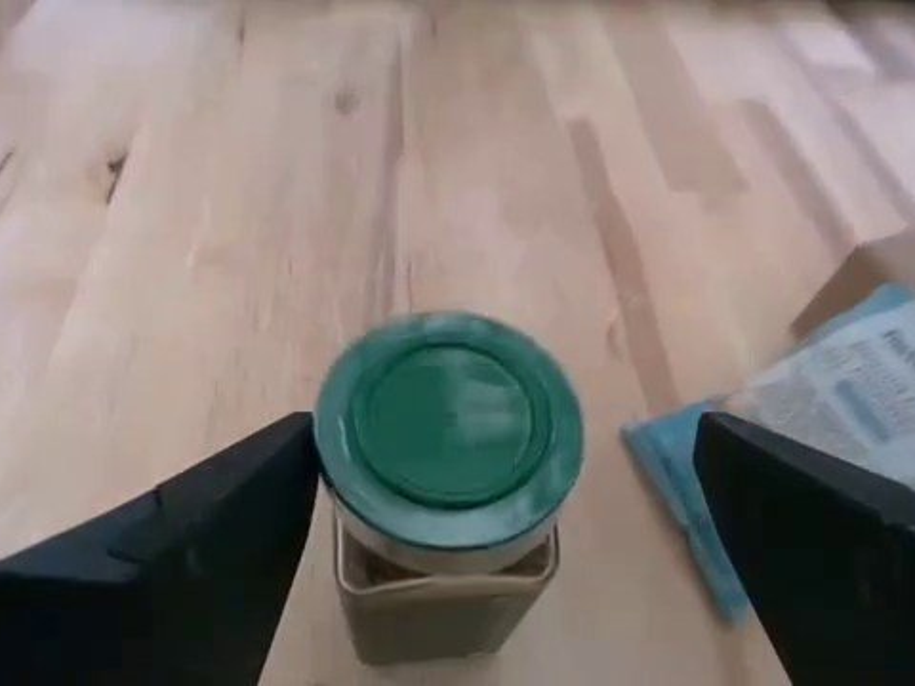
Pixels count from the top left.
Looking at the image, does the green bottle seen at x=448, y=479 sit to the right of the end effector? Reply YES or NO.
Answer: NO
